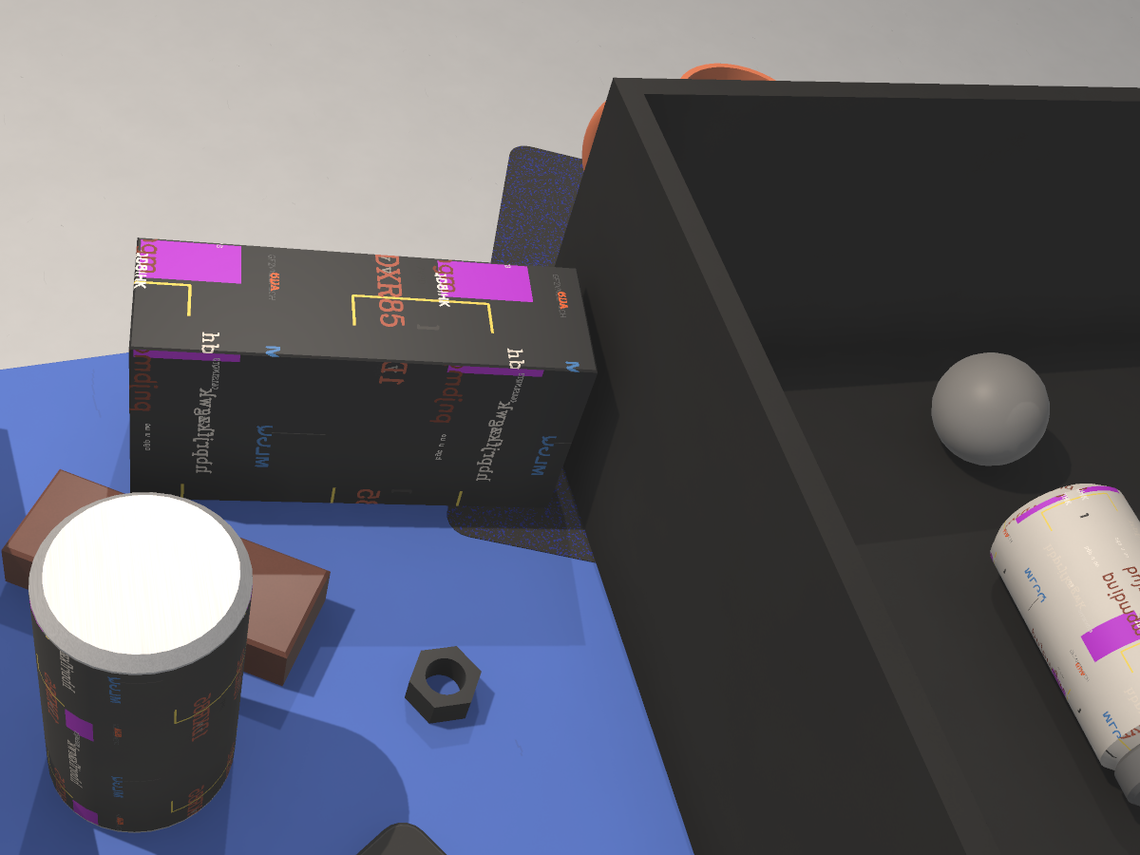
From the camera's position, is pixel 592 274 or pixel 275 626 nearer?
pixel 275 626

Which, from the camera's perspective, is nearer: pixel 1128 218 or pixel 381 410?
pixel 381 410

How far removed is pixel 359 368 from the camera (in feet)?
1.767

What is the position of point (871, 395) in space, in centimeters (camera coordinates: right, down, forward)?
(15.7, -1.7, 72.4)

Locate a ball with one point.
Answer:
(990,408)

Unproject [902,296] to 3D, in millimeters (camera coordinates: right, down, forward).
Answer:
(171, -67, 717)

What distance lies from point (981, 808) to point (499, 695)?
0.208 meters

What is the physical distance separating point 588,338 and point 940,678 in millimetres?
221

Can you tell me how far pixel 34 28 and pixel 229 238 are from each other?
42.5 cm

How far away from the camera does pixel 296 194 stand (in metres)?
1.643

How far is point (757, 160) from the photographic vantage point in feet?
1.993

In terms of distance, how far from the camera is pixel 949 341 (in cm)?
76.2

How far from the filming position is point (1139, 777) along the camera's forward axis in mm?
566

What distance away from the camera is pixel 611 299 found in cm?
58.0

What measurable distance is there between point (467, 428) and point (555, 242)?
20.0 cm

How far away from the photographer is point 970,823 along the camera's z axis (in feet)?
1.245

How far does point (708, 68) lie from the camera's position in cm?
69.1

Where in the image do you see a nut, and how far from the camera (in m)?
(451,669), 0.560 m

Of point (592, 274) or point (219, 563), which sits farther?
point (592, 274)
